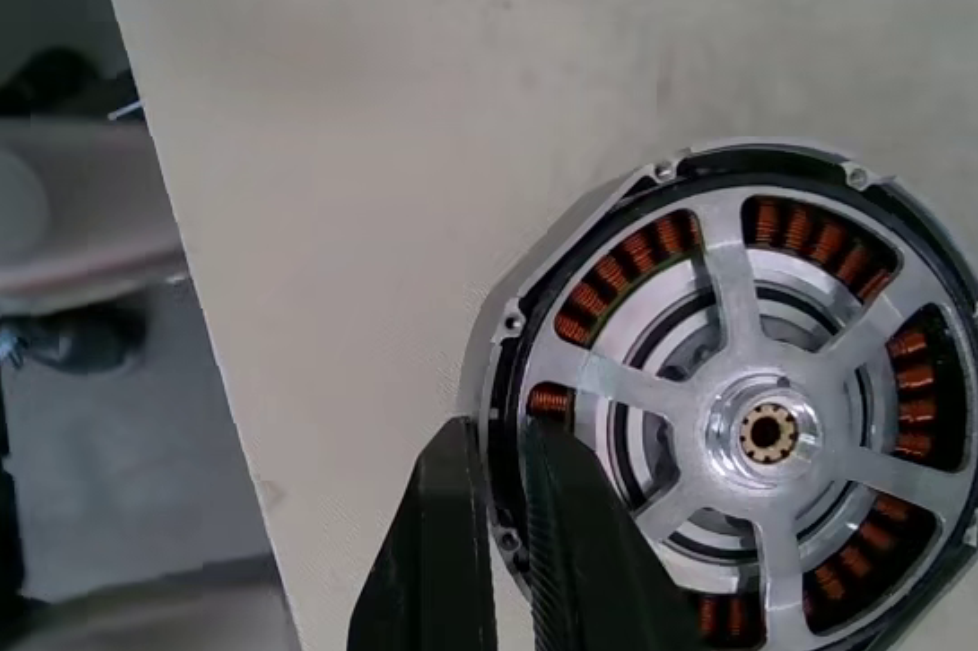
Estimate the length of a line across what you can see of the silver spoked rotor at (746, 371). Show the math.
Real size ~ 6.0 cm
Edge pixels: (623, 227), (920, 575)
Apparent size = sqrt((920 - 623)**2 + (575 - 227)**2) = 458 px
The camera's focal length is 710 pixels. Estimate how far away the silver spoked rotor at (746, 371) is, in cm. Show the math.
Distance from the camera = focal length * real size / apparent size = 710 * 6.0 / 458 = 9.3 cm
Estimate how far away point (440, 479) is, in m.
0.080
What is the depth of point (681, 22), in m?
0.153
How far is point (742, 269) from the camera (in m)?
0.092
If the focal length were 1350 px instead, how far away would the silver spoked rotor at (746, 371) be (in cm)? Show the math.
Distance from the camera = focal length * real size / apparent size = 1350 * 6.0 / 458 = 17.7 cm
